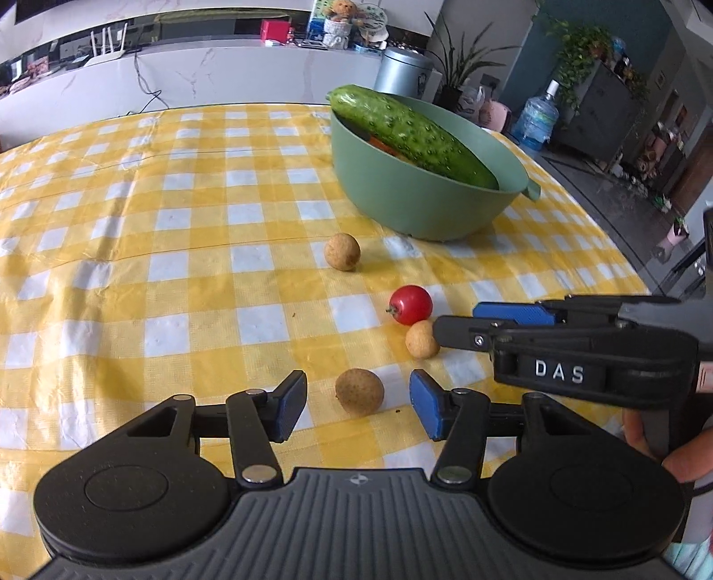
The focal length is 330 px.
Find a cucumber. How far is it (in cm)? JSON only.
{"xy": [410, 134], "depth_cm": 22.7}
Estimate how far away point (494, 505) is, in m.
0.049
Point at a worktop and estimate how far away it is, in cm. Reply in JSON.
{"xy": [178, 268], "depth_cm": 21.4}
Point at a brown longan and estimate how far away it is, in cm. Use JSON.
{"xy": [359, 391], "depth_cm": 17.0}
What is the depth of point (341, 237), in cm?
23.5
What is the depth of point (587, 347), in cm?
10.1
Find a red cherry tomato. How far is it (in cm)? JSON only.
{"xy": [410, 304], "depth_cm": 21.9}
